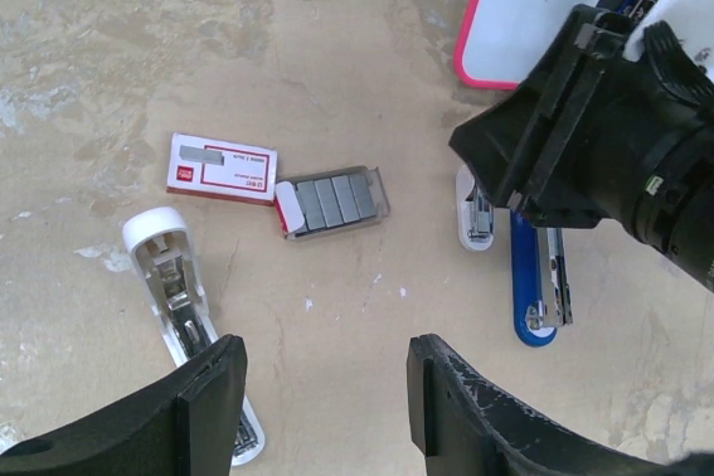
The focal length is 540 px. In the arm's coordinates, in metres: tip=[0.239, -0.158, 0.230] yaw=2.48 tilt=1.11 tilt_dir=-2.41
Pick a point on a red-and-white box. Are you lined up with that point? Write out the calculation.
Red-and-white box: pixel (218, 169)
Going straight down, the gripper lands at: (236, 373)
Error right in the image ≈ -0.021 m
Error up in the image ≈ 0.129 m
Image right, in the arm's axes = (cos(yaw), sin(yaw)) = (cos(2.48), sin(2.48)) = (-0.789, 0.614)
Image up, in the arm's axes = (-sin(yaw), cos(yaw)) = (-0.614, -0.789)
Move = error right * image right + error up * image up = -0.021 * (-0.789, 0.614) + 0.129 * (-0.614, -0.789) = (-0.063, -0.115) m
New position = tip + move = (0.239, -0.158) + (-0.063, -0.115) = (0.176, -0.273) m
Length of the move = sqrt((-0.063)^2 + (-0.115)^2) = 0.131 m
Lined up (within 0.02 m)? 0.131 >= 0.02, so no
